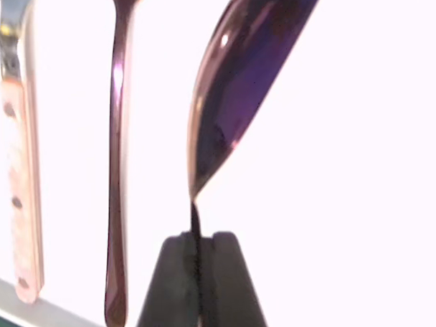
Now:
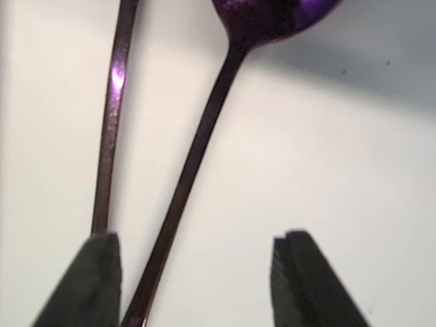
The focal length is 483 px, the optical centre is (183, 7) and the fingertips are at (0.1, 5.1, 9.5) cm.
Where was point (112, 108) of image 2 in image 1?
[115, 99]
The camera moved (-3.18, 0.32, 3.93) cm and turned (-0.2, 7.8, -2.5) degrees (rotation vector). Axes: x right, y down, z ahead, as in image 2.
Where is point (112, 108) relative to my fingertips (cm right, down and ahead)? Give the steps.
In image 1: (115, 99)
Lens distortion: small
Corrected for the turn = (115, 99) rotated by (0.2, -7.8, 2.5) degrees = (42, 95)
Parallax in x = 42 - 112 = -70 px
Pixels from centre = 42 - 183 = -141 px
Depth = (focal length × move right - pixels from centre × move ahead) / parallax = (483 × (-3.18) - (-141) × 3.93) / (-70) = (-1535.94 - (-554.13)) / (-70) = -981.81 / (-70) = 14.0 cm
Right of the camera ≈ -2.1 cm
Down from the camera ≈ 2.7 cm
From the fingertips = (right, down, depth) - fingertips = (-2.1, 2.7, 14.0) - (0.1, 5.1, 9.5) = (-2.2, -2.4, 4.5) cm
If I closed now, would that point be between the fingertips? no
